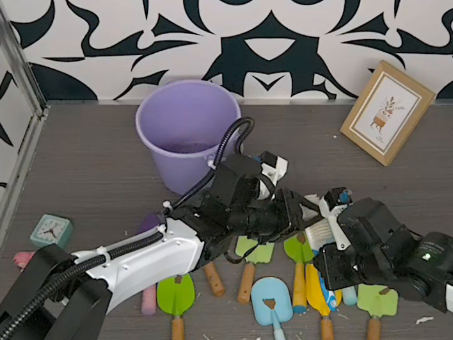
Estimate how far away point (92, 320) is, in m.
0.46
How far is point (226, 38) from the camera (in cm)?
112.4
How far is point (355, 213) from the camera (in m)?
0.62
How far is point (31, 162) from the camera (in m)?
1.18
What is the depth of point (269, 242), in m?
0.78
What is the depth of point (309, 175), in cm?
109.5
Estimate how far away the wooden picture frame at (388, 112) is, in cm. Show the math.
Endpoints: (365, 148), (412, 77)
True size ≈ 18.8 cm
Apparent size = sqrt((412 - 365)^2 + (148 - 77)^2) = 85 px
Focal length ≈ 480 px
Depth = focal length * true size / apparent size = 480 * 18.8 / 85 = 106.2 cm
